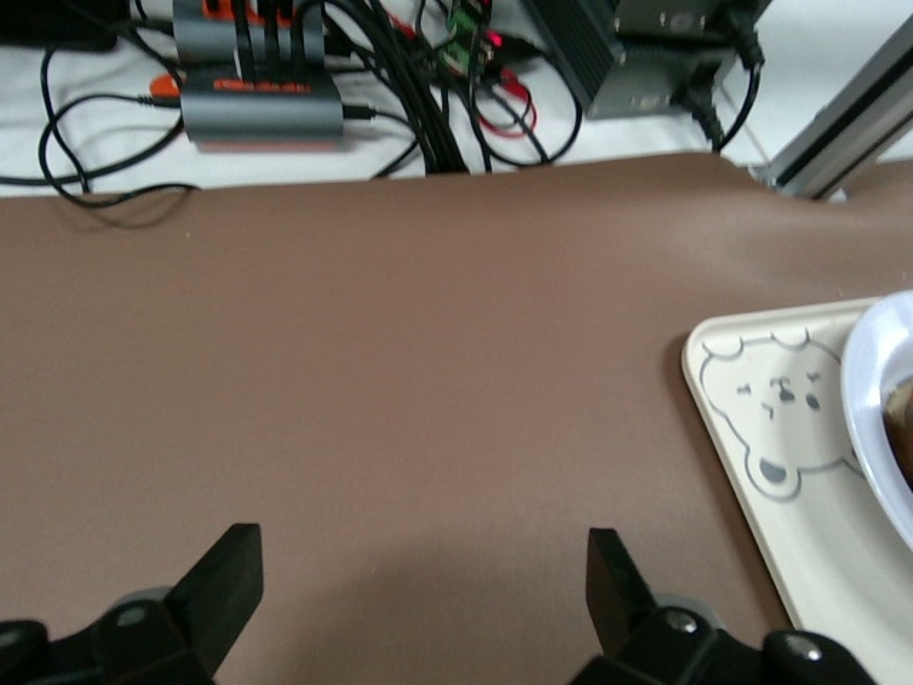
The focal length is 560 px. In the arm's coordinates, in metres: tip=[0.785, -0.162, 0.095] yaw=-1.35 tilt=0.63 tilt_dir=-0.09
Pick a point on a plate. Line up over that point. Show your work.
Plate: pixel (879, 343)
Going straight down, the gripper lands at: (392, 591)
Offset right in the picture ~ 0.293 m
Offset up in the picture ~ 0.140 m
Picture right, in the arm's axes = (cos(yaw), sin(yaw)) = (cos(-1.35), sin(-1.35)) = (0.219, -0.976)
Picture up, in the arm's axes = (-sin(yaw), cos(yaw)) = (0.976, 0.219)
Move = offset right * picture right + offset up * picture up = 0.293 * (0.219, -0.976) + 0.140 * (0.976, 0.219) = (0.201, -0.255) m
New position = tip + move = (0.785, -0.162) + (0.201, -0.255) = (0.986, -0.417) m
Length of the move = sqrt(0.201**2 + (-0.255)**2) = 0.325 m
Lined up before moving (within 0.02 m)? 0.325 >= 0.02, so no
